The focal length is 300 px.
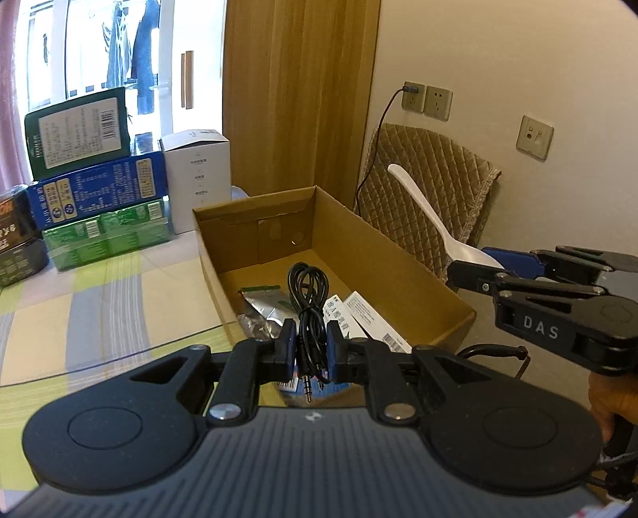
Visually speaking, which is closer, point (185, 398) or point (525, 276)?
point (185, 398)

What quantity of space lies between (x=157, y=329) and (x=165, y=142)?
1.237ft

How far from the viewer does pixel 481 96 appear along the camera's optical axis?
586 millimetres

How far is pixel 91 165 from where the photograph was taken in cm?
39.4

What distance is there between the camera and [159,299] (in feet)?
1.404

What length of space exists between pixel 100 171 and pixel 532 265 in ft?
1.959

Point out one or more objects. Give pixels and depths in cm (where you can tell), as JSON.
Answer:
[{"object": "coiled black audio cable", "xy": [309, 302]}, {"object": "open brown cardboard box", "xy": [398, 255], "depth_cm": 36.0}]

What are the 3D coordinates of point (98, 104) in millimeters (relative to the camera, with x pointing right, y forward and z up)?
(-352, 347, 246)

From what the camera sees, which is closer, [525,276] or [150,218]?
[525,276]

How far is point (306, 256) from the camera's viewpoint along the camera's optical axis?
1.807 ft

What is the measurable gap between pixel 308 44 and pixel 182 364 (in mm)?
855

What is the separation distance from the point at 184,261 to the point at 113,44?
5.874ft

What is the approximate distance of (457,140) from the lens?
2.281 feet

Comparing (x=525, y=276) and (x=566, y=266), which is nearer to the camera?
(x=566, y=266)

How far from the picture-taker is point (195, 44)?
735 mm

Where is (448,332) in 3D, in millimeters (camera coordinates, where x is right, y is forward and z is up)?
(125, 248, -72)

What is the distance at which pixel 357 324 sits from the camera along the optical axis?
33.2 cm

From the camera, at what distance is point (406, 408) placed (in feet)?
0.199
